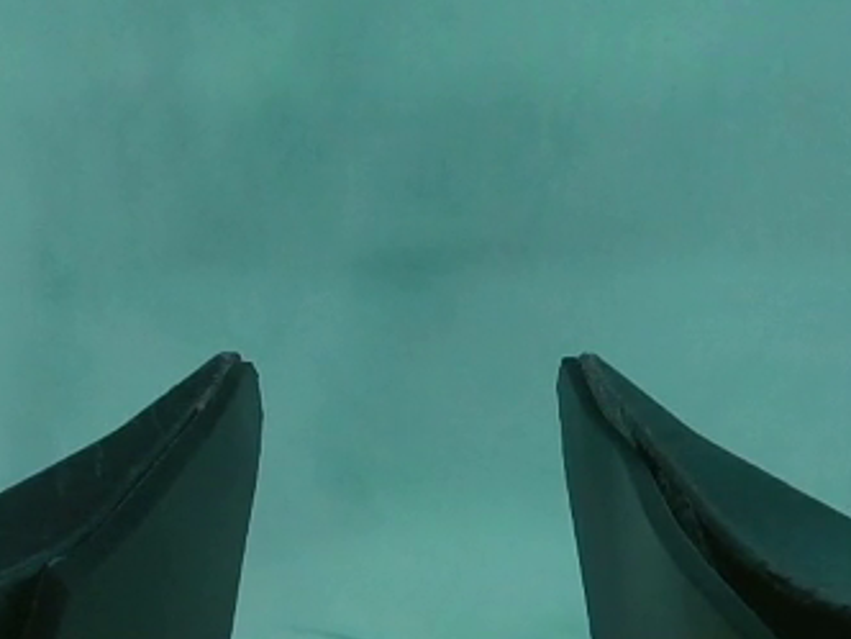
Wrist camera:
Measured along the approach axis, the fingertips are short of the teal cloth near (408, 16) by 7.3 centimetres.
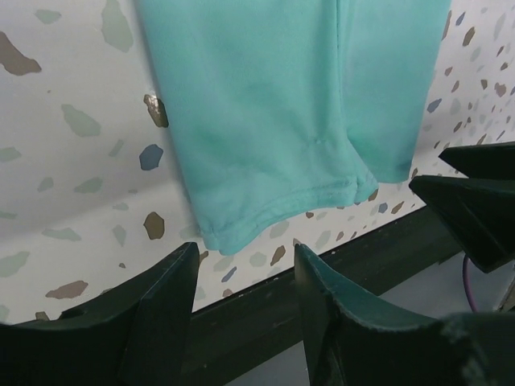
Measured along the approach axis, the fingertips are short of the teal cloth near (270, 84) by 9.4 centimetres.
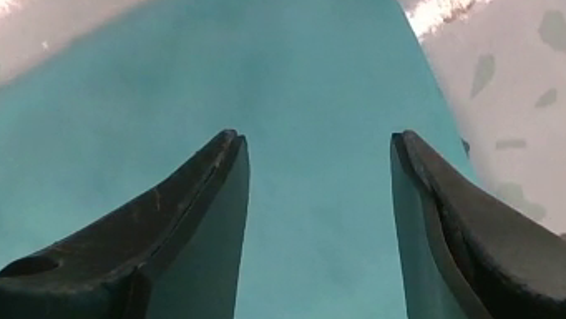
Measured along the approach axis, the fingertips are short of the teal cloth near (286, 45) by 5.4 centimetres.
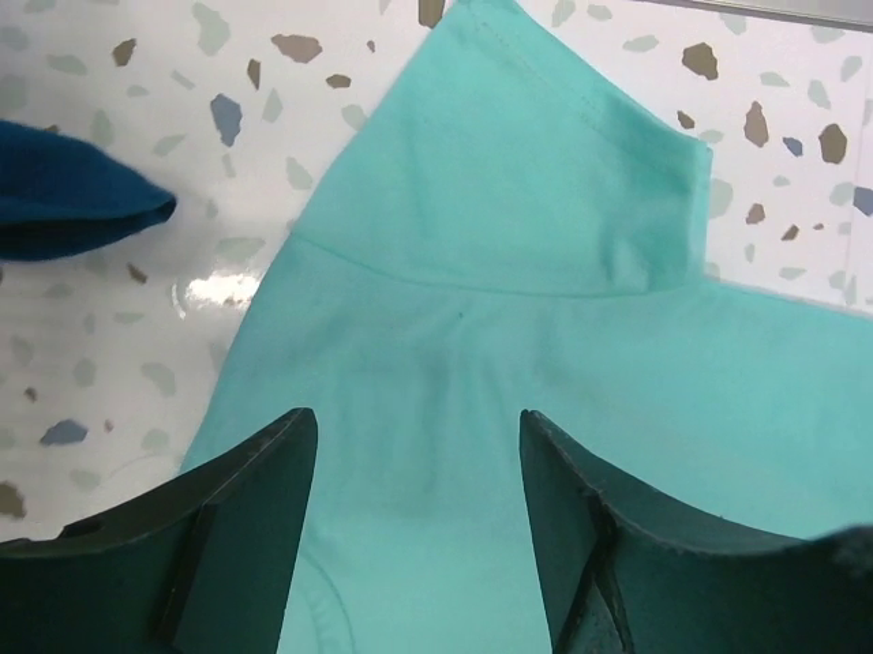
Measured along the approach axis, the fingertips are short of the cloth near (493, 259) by 10.6 centimetres.
